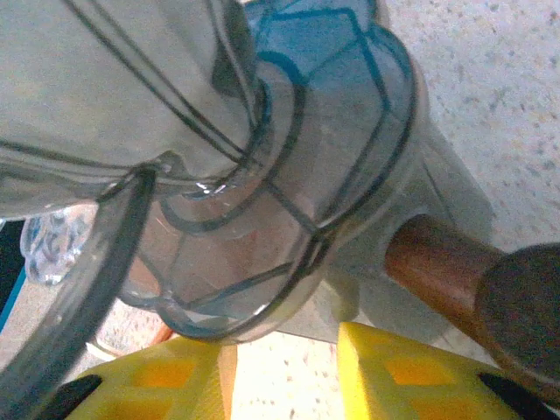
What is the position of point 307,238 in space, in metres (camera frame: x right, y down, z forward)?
(0.007, 0.006, 0.086)

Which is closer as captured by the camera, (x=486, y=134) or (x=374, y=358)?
(x=374, y=358)

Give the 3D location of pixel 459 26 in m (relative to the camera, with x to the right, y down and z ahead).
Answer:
(0.091, -0.096, 0.174)

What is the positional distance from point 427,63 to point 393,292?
0.394 ft

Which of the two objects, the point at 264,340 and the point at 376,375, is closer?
the point at 376,375

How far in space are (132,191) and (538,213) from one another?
136mm

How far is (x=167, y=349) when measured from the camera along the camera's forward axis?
7.4cm

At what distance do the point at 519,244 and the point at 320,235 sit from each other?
86 mm

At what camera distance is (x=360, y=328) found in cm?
8.4

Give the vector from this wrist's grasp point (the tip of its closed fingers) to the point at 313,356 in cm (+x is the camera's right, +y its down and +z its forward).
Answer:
(1.4, 3.2, 6.6)

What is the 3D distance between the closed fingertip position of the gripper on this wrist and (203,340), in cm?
2.5

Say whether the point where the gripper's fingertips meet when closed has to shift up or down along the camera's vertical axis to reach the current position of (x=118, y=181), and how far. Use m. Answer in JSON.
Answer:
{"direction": "up", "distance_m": 0.041}

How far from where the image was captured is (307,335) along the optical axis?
16.5cm

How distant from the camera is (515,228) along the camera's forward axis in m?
0.127

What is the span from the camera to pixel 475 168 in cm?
14.4

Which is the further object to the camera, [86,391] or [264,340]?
[264,340]

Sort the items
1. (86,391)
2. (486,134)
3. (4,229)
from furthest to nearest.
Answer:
1. (4,229)
2. (486,134)
3. (86,391)

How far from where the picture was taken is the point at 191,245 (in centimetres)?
9.5

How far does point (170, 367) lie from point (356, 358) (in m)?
0.039

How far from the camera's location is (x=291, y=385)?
16.0 centimetres

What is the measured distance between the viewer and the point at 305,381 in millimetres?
157

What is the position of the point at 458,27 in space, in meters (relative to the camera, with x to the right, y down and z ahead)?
(0.091, -0.095, 0.173)

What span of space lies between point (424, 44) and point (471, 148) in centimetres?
7.3

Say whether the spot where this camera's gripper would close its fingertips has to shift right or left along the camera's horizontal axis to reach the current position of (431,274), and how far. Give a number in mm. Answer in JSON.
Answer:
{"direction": "right", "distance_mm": 33}

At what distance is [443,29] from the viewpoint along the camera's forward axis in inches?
7.05

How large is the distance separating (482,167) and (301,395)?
0.128 meters

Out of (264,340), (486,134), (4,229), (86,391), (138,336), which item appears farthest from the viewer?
(4,229)
